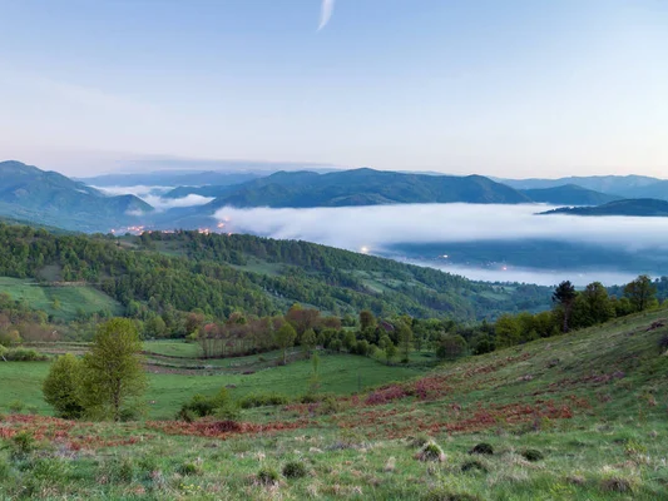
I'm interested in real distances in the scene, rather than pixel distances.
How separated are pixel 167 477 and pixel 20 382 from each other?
69191 millimetres

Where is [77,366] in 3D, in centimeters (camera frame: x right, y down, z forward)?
(-2684, 1213, 4229)

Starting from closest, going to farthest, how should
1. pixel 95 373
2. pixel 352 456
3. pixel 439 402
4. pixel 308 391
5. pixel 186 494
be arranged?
pixel 186 494
pixel 352 456
pixel 439 402
pixel 95 373
pixel 308 391

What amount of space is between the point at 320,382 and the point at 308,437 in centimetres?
5026

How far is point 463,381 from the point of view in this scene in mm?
40423

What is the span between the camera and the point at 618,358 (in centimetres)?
2997

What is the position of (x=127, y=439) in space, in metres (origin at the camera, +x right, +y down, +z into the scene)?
(-10.99, 10.02, 21.58)

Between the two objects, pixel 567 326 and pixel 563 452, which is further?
pixel 567 326

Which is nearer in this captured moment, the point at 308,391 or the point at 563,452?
the point at 563,452

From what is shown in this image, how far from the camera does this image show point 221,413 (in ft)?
104

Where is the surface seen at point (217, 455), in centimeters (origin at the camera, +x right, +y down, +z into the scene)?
(-433, 760, 1518)

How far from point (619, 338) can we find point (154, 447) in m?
38.4

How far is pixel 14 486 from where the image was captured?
27.1 ft

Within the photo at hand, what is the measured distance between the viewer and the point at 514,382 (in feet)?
112

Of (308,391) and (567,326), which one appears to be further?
(567,326)

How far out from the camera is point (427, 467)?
11.4 metres

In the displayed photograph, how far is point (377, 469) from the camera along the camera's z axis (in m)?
11.7

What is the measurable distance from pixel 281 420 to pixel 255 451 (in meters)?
15.9

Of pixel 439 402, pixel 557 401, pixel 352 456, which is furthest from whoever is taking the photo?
pixel 439 402

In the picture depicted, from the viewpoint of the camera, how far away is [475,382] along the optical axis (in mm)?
38218

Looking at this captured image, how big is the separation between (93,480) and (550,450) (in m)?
14.5

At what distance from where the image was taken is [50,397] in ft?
135

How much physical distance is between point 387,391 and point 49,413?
37.8 m
